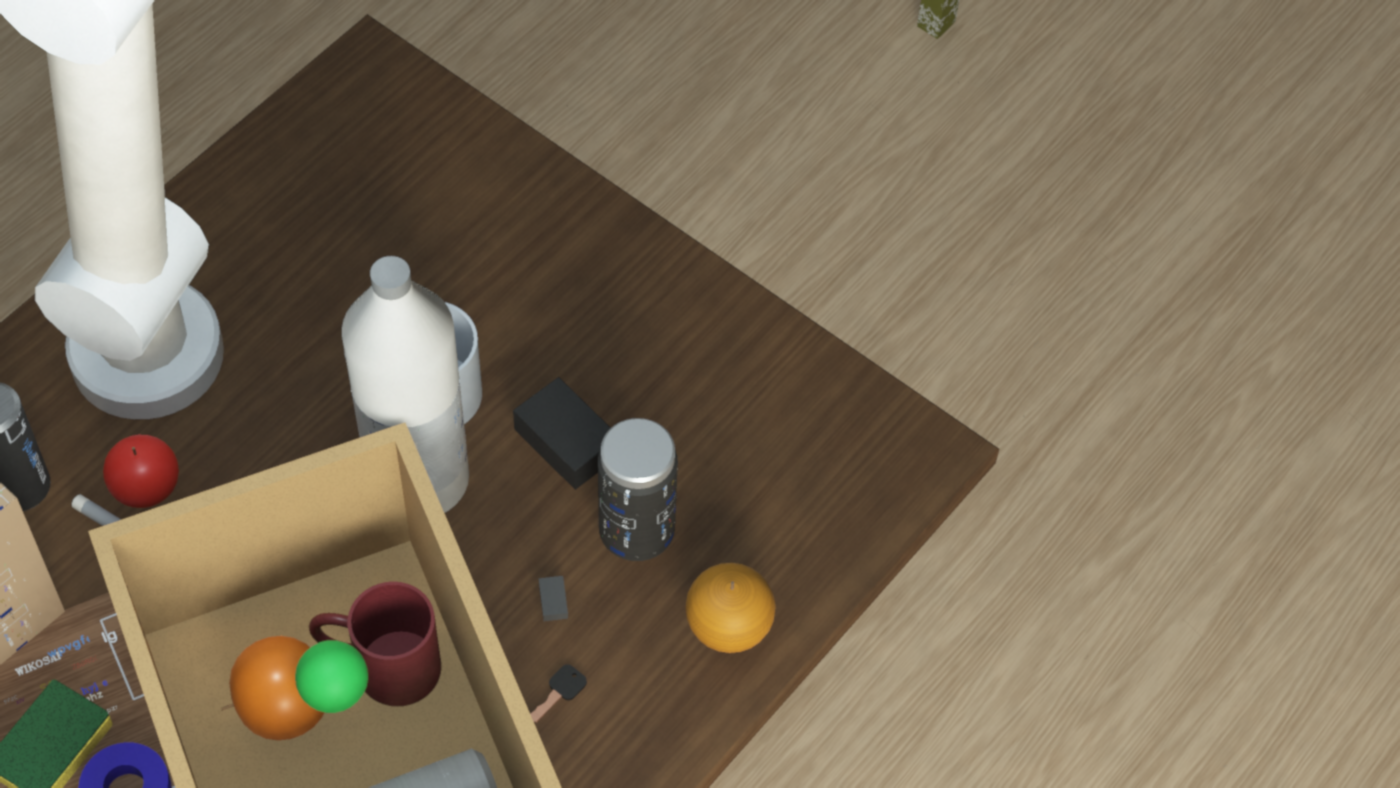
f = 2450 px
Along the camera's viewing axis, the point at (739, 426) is 2.17 metres out.
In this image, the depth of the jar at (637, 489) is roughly 1.99 metres.
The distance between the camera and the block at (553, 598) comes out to 2.06 metres.
